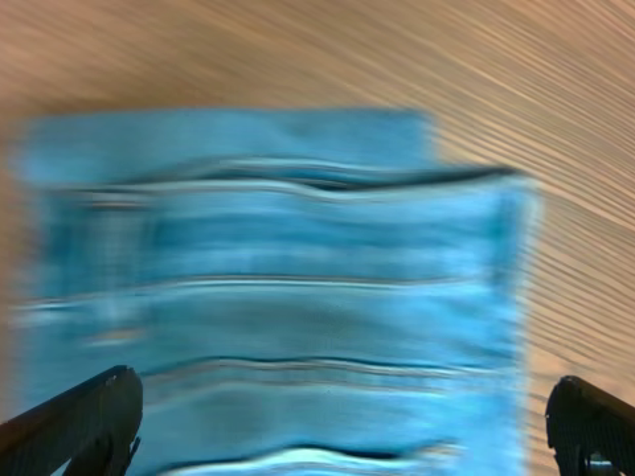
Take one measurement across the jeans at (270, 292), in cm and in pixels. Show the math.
Actual span ≈ 24.2 cm
Opposite edges: (20, 289), (515, 295)
Span in pixels = √((515 - 20)² + (295 - 289)²) = 495 px
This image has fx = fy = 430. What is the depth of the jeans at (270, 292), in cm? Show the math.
Depth = focal length · actual span / span in pixels = 430 · 24.2 / 495 = 21.0 cm
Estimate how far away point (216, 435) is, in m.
0.20
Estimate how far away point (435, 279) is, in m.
0.23
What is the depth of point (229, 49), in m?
0.20
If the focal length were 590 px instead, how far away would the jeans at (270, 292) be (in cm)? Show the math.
Depth = focal length · actual span / span in pixels = 590 · 24.2 / 495 = 28.8 cm
